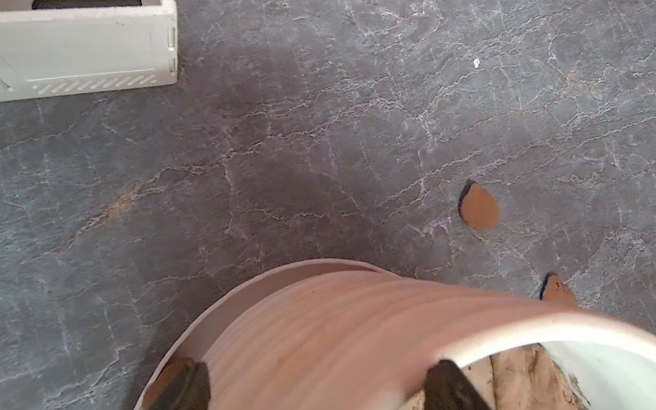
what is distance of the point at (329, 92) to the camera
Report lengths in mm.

about 284 mm

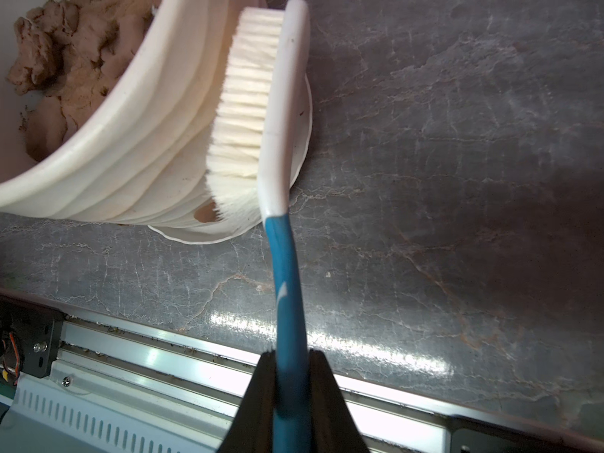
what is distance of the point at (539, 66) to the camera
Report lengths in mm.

about 212 mm

